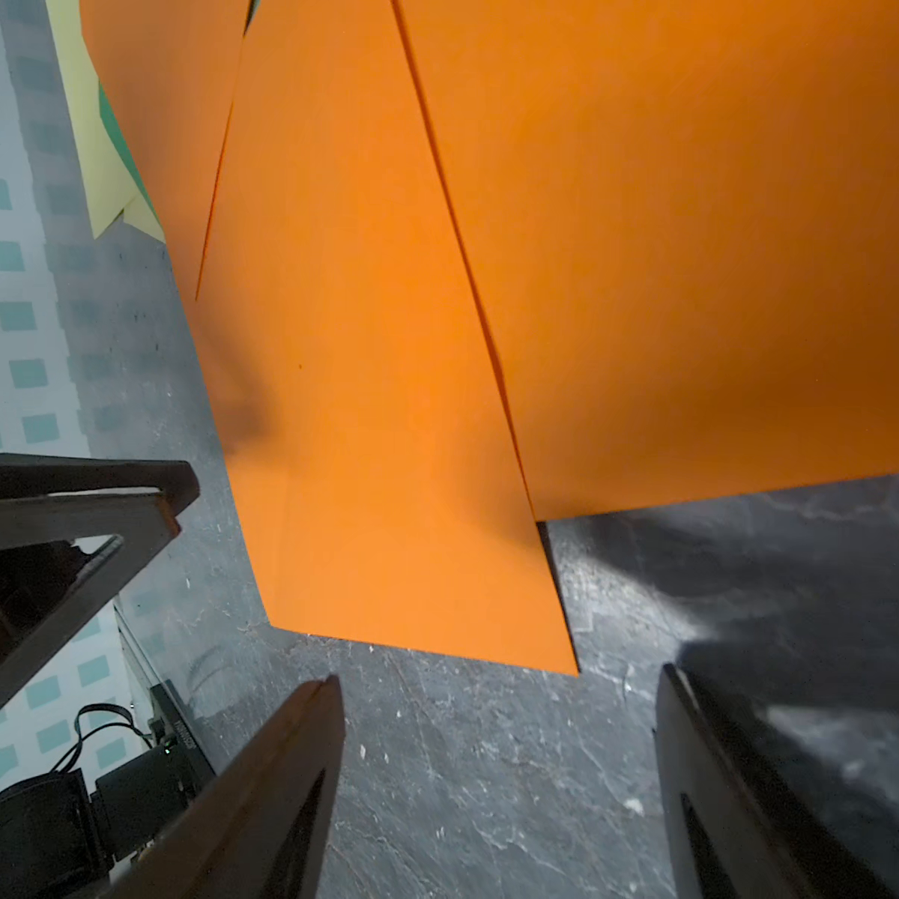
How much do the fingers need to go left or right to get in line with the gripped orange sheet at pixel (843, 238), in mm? 46 right
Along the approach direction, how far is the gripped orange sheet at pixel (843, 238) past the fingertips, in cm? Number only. 0.8
